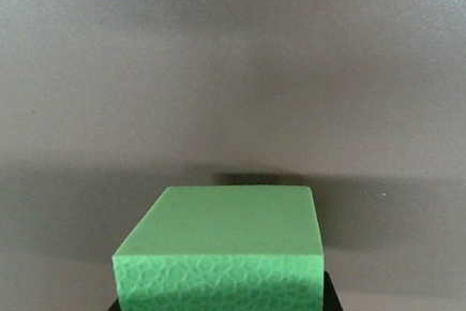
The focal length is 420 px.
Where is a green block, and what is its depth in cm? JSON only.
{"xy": [220, 267], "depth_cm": 12.0}
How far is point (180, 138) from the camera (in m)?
0.193
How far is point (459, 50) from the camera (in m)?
0.158
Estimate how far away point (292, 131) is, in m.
0.182
